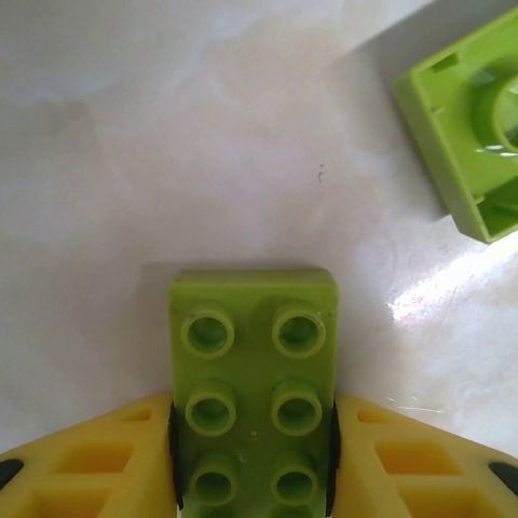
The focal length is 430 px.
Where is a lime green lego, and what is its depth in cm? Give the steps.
Position in the image: (253, 334)
Edge pixels: (174, 393), (332, 393)
Span in the image = 332 - 174 = 158 px
True span ≈ 3.0 cm
Depth = focal length × true span / span in the image = 430 × 3.0 / 158 = 8.2 cm
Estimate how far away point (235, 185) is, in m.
0.08
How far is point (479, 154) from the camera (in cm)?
7.4
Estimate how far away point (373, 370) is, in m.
0.09
